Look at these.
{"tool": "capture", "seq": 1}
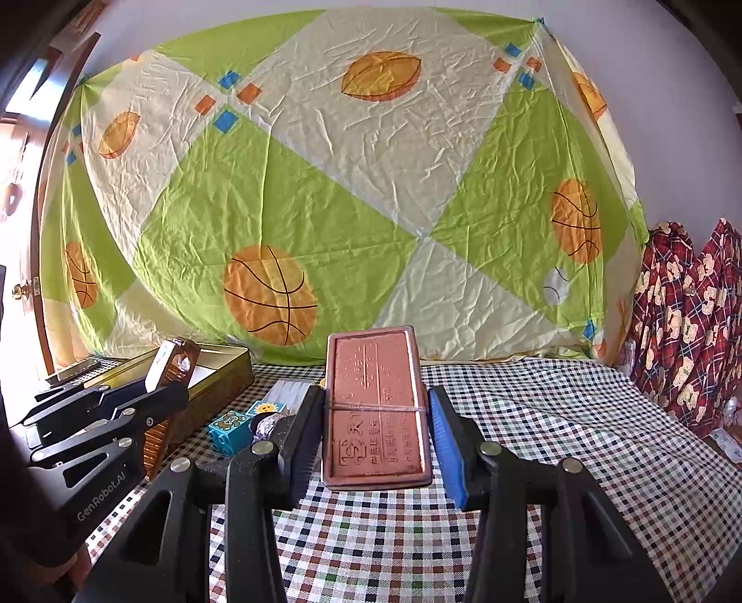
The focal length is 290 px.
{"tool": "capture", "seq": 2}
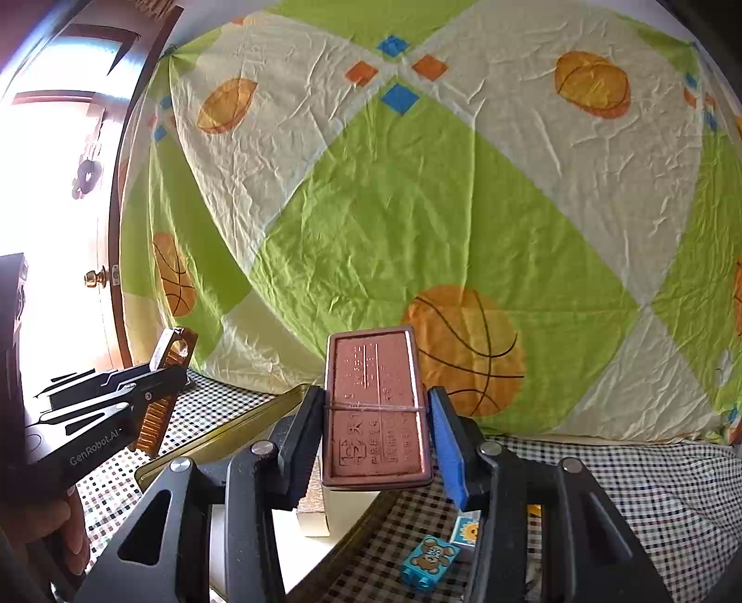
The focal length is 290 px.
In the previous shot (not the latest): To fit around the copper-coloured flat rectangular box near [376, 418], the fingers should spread 0.041 metres.
